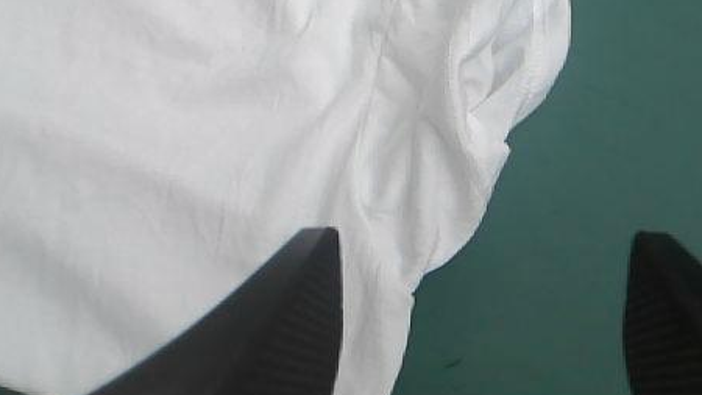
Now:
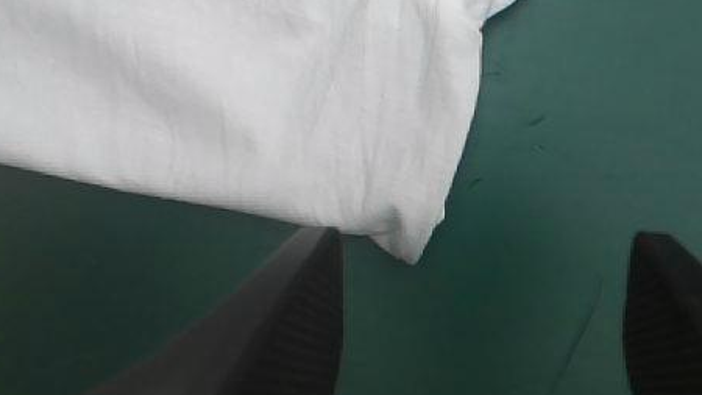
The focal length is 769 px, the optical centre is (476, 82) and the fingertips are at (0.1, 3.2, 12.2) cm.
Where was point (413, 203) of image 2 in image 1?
out of view
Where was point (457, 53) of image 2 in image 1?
[391, 317]
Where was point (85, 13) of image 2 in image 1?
[57, 240]
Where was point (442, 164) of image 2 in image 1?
out of view
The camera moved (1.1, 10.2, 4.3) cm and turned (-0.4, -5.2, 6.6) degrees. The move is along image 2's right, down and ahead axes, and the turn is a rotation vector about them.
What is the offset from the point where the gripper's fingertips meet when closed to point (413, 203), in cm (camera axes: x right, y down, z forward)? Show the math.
Match in image 1: out of view, so can't triangulate
Estimated depth ~ 25.8 cm
Right of the camera = (x - centre x) * depth / focal length = (413 - 476) * 25.8 / 769 = -2.1 cm
Down from the camera = (y - centre y) * depth / focal length = (203 - 82) * 25.8 / 769 = 4.1 cm
From the fingertips = (right, down, depth) - fingertips = (-2.1, 4.1, 25.8) - (0.1, 3.2, 12.2) = (-2.2, 0.9, 13.6) cm
If I closed now, would that point be between the fingertips? no
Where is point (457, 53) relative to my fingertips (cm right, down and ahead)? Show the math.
Match in image 1: (391, 317)
Lens distortion: small
Without the rotation = (391, 317) rotated by (0.4, 5.2, -6.6) degrees = (488, 314)
Disparity in y = 314 - 53 = 261 px
Pixels from centre = 314 - 82 = 232 px
Depth = (focal length * move down - pixels from centre * move ahead) / disparity = (769 * 10.2 - 232 * 4.3) / 261 = (7843.8 - 997.6) / 261 = 6846.2 / 261 = 26.2 cm
Right of the camera = (x - centre x) * depth / focal length = (457 - 476) * 26.2 / 769 = -0.6 cm
Down from the camera = (y - centre y) * depth / focal length = (53 - 82) * 26.2 / 769 = -1.0 cm
From the fingertips = (right, down, depth) - fingertips = (-0.6, -1.0, 26.2) - (0.1, 3.2, 12.2) = (-0.7, -4.2, 14.0) cm
If I closed now, would that point be between the fingertips? no
